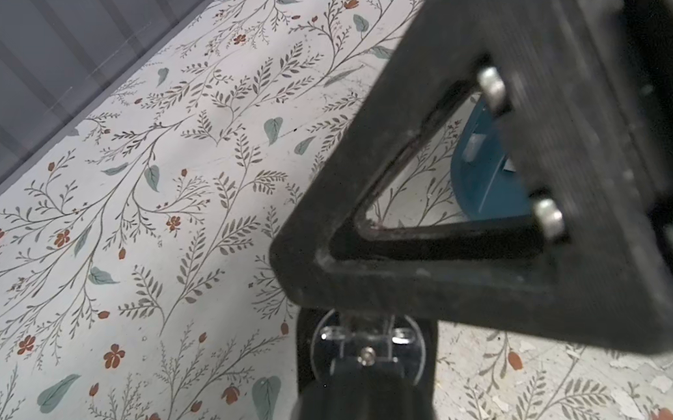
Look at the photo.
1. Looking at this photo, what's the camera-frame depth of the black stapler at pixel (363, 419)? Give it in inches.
Depth: 2.7 inches.
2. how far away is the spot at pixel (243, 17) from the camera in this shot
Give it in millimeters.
It's roughly 518 millimeters from the lens.
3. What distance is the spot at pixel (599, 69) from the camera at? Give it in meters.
The spot at pixel (599, 69) sits about 0.059 meters away.
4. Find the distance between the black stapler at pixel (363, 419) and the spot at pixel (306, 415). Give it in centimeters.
It comes to 1.0 centimeters.
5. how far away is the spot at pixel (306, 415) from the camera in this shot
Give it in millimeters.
72 millimeters, roughly.
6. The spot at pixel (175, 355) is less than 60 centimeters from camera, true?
yes
